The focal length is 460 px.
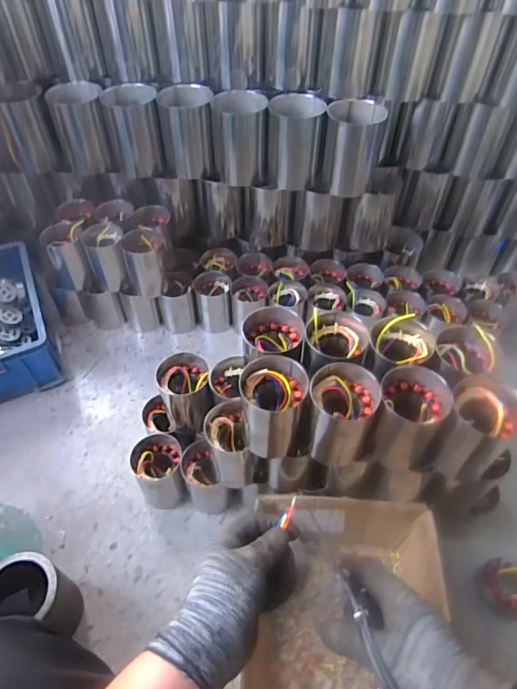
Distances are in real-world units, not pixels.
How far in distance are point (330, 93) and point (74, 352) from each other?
2.686ft

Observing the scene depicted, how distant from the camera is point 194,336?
118.0cm

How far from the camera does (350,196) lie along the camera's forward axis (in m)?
1.049

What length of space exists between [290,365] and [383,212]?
60.5 cm

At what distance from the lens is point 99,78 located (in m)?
1.042

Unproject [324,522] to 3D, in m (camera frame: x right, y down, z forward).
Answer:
(0.110, 0.296, 0.772)

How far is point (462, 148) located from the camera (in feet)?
3.443

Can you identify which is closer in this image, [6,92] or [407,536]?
[407,536]

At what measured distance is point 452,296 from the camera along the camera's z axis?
1.085 m

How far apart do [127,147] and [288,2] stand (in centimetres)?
43.2

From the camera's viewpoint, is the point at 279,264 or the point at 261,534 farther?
the point at 279,264

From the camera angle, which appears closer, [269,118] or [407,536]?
[407,536]

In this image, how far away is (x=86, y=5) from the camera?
3.057 feet

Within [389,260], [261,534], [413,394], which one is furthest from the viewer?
[389,260]

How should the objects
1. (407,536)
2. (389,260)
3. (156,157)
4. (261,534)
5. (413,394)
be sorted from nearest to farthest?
(261,534) < (413,394) < (407,536) < (156,157) < (389,260)

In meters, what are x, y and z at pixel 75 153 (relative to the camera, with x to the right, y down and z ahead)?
(-0.415, -0.433, 1.053)

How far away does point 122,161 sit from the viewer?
105.5cm

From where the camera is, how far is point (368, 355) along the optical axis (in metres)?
0.691

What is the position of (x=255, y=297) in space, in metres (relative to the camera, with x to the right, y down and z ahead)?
(-0.008, -0.113, 1.126)

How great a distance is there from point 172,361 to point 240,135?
510 millimetres

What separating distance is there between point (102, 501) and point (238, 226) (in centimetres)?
69.8

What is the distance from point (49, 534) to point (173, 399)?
345 mm

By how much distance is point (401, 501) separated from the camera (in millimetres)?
758
